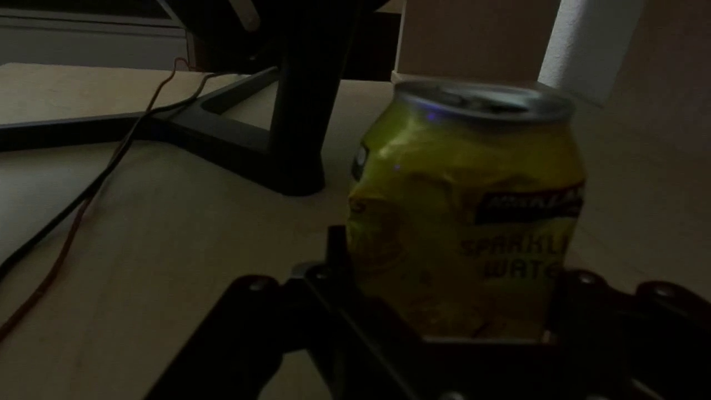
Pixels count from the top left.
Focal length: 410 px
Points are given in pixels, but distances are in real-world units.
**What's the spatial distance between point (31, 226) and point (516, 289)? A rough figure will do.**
Point (31, 226) and point (516, 289) are 10 inches apart.

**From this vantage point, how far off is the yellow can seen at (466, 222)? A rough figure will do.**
Relative to the camera, the yellow can seen at (466, 222) sits at a depth of 5 inches.

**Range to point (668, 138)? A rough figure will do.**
From where the picture was taken, point (668, 138) is about 18 inches away.

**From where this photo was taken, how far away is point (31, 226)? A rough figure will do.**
Point (31, 226) has a depth from the camera of 9 inches.

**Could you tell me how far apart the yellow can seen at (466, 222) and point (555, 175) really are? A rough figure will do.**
From the yellow can seen at (466, 222) to point (555, 175) it is 1 inch.

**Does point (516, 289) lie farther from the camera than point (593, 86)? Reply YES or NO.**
NO

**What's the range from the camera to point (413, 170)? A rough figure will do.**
The distance between the camera and point (413, 170) comes out to 4 inches.

